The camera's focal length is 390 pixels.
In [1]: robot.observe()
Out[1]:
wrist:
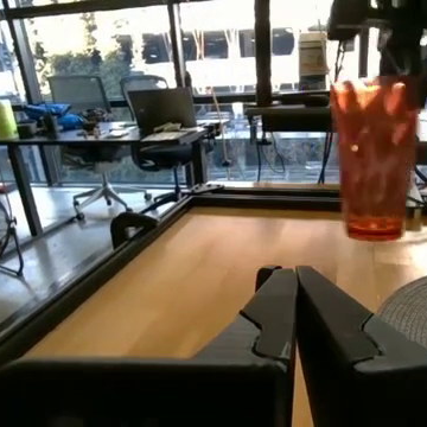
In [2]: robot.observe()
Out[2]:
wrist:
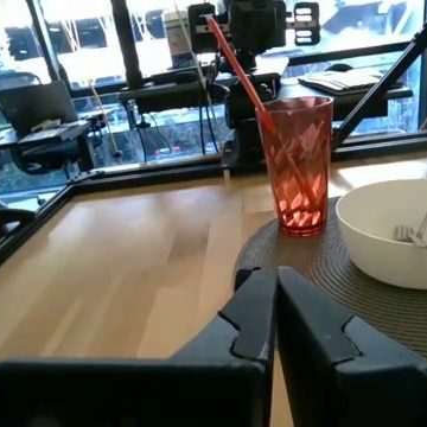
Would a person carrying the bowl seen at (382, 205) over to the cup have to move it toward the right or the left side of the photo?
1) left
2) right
1
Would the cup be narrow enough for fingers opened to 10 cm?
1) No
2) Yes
2
